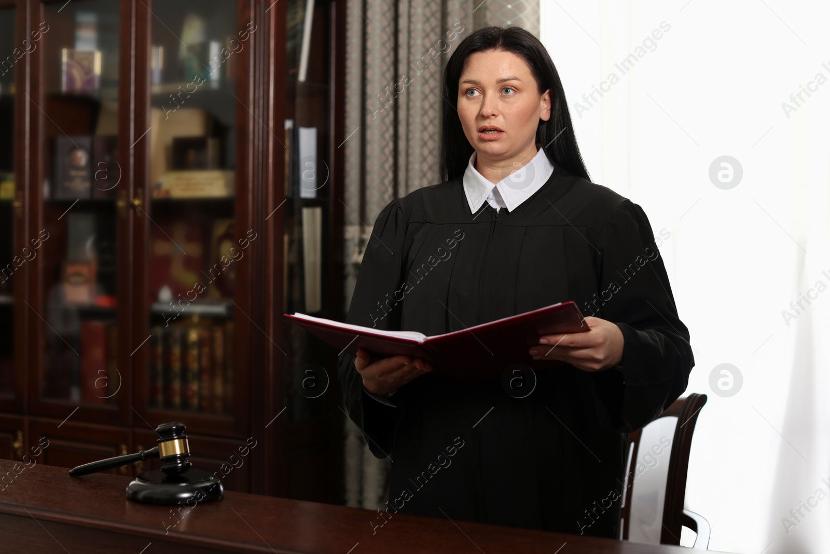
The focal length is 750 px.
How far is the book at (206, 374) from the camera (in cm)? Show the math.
Opposite edges: (206, 328), (205, 412)
Physical span ≈ 27.3 cm
Span in pixels = √((206 - 205)² + (412 - 328)²) = 84 px
Distance = focal length × physical span / span in pixels = 750 × 27.3 / 84 = 243.8 cm
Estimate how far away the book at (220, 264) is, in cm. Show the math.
Opposite edges: (225, 219), (220, 298)
Physical span ≈ 25.4 cm
Span in pixels = √((225 - 220)² + (298 - 219)²) = 79 px
Distance = focal length × physical span / span in pixels = 750 × 25.4 / 79 = 241.1 cm
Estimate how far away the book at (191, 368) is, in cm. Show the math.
Opposite edges: (192, 326), (191, 410)
Physical span ≈ 27.5 cm
Span in pixels = √((192 - 191)² + (410 - 326)²) = 84 px
Distance = focal length × physical span / span in pixels = 750 × 27.5 / 84 = 245.5 cm
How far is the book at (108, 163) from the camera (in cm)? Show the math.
Opposite edges: (107, 135), (106, 199)
Physical span ≈ 21.9 cm
Span in pixels = √((107 - 106)² + (199 - 135)²) = 64 px
Distance = focal length × physical span / span in pixels = 750 × 21.9 / 64 = 256.6 cm
